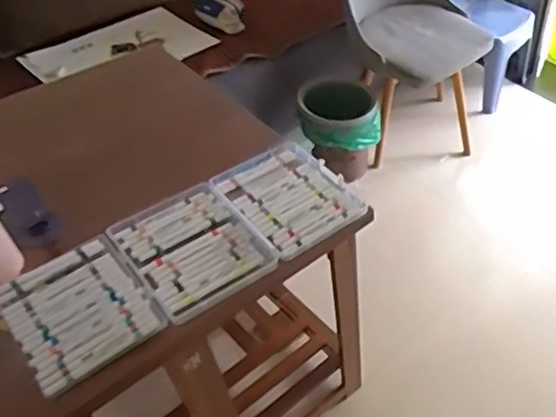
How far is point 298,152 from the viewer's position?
1.184 metres

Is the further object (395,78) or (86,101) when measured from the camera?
(395,78)

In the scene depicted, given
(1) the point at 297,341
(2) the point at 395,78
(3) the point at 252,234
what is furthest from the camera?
(2) the point at 395,78

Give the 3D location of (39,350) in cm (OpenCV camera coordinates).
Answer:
(-32.6, 20.5, 93.0)

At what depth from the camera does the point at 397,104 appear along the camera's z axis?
240.2 cm

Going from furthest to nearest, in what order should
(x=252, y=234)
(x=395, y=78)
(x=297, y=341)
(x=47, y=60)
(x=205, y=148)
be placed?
(x=47, y=60), (x=395, y=78), (x=297, y=341), (x=205, y=148), (x=252, y=234)

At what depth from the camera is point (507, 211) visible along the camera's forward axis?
2293 millimetres

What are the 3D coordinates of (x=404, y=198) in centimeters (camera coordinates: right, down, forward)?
(49.1, -4.1, 217.3)

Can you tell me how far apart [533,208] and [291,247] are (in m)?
1.736

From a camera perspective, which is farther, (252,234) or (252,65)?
(252,65)

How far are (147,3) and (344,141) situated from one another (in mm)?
950

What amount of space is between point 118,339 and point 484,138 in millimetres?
1868

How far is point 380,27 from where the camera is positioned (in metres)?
2.009

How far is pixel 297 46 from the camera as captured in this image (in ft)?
6.900

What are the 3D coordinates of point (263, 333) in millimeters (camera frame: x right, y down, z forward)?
(-31, 366, 1743)

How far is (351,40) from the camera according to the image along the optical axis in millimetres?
2177

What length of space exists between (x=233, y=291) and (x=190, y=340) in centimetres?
9.6

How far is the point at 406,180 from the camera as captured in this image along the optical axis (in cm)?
221.2

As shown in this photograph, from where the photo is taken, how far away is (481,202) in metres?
2.264

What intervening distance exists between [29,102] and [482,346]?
1.325 m

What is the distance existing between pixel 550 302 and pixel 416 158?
742mm

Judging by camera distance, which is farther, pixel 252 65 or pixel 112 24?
pixel 112 24

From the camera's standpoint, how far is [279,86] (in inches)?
85.98
